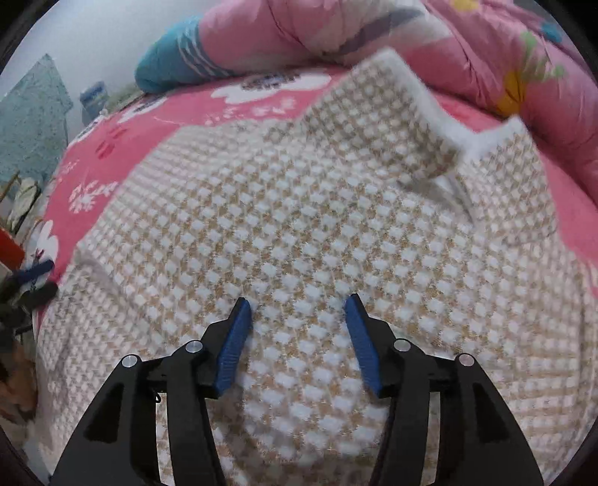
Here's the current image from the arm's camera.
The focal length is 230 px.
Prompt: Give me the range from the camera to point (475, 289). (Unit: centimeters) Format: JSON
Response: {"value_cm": 9.5}

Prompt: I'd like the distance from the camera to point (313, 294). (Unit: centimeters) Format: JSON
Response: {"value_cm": 11.1}

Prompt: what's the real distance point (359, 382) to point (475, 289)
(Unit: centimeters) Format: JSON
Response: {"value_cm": 7.8}

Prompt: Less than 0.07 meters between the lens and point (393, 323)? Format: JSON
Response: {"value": false}

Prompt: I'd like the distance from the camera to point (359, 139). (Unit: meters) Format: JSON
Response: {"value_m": 0.156}

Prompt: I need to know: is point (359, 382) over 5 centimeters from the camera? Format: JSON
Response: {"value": true}

